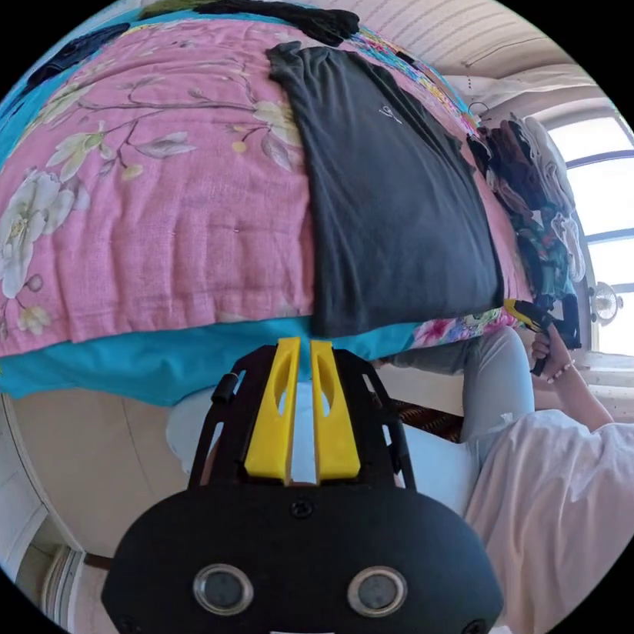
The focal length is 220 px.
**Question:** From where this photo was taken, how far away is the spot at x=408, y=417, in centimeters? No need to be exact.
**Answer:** 47

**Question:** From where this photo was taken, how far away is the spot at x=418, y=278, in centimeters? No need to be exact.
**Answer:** 24

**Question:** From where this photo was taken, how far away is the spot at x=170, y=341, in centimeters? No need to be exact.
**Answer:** 14

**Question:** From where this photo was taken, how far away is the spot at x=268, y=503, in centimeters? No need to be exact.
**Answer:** 4

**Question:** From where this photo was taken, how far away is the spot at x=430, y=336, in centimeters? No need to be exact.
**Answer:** 33

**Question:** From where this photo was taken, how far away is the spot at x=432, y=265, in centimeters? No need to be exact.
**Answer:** 25

